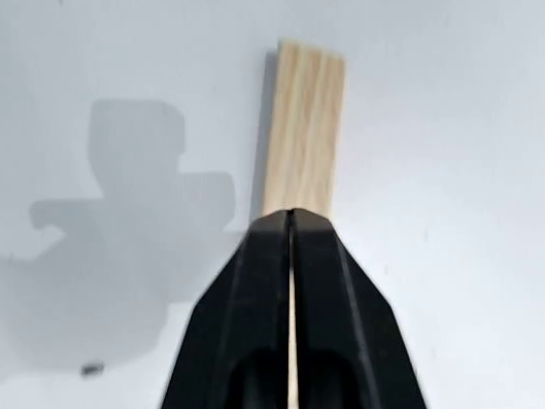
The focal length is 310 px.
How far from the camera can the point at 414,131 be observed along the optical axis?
0.570ft

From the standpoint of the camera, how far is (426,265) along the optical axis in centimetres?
17.4

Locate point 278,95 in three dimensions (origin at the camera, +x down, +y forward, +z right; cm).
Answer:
(-5.4, 15.5, 0.3)

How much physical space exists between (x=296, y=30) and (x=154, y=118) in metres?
0.090

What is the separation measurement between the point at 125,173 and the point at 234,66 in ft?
0.263

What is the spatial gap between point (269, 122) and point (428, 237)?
10.9 centimetres

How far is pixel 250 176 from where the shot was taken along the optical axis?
0.549 ft

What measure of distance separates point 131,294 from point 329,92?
0.476 feet

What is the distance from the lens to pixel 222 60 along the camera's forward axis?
0.167 m

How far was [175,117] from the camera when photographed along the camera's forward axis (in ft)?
0.542

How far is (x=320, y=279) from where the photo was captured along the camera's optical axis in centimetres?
6.5

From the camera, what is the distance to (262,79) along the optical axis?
0.168 meters

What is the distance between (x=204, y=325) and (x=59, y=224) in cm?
13.5

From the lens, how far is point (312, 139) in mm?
157

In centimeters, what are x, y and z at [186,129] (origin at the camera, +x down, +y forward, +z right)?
(-4.0, 16.6, -4.5)

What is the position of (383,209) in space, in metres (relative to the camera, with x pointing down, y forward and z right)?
(0.003, 0.172, 0.062)

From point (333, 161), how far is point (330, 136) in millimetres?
13

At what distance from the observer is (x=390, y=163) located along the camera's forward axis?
0.566 feet
